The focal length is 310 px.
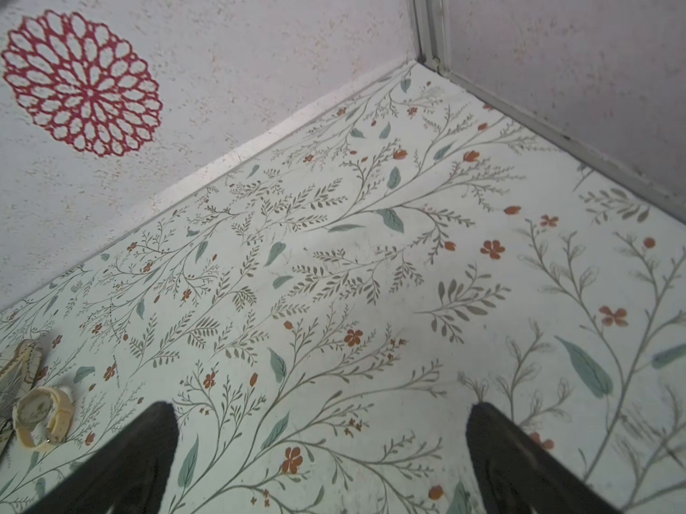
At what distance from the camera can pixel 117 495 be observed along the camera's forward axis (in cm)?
6.8

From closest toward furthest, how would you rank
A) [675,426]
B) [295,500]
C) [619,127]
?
1. [675,426]
2. [295,500]
3. [619,127]

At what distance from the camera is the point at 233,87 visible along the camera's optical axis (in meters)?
0.44

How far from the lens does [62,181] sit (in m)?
0.44

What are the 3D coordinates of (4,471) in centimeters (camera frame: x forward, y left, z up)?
(29.5, 34.5, -20.5)

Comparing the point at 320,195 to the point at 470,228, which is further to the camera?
the point at 320,195

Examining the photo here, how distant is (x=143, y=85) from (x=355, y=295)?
404mm

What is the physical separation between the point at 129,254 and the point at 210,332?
0.805ft

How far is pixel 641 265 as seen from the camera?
20.8 centimetres

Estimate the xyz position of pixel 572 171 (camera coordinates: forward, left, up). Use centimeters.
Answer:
(26.1, -18.8, 6.6)

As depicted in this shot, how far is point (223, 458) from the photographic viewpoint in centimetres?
23.1

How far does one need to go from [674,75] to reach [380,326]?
270mm

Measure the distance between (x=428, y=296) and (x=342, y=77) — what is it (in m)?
0.39

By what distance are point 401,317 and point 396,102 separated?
290mm

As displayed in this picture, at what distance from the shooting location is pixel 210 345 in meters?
0.29

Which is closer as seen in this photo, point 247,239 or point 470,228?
point 470,228

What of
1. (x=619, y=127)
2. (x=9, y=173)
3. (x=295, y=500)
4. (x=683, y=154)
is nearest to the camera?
(x=295, y=500)

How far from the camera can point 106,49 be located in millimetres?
359

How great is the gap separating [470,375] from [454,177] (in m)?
0.18

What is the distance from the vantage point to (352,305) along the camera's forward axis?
26.5 centimetres

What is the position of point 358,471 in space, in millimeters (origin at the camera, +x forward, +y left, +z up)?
(199, -9, -127)

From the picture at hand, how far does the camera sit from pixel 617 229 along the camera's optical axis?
22.5 centimetres

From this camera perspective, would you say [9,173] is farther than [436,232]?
Yes
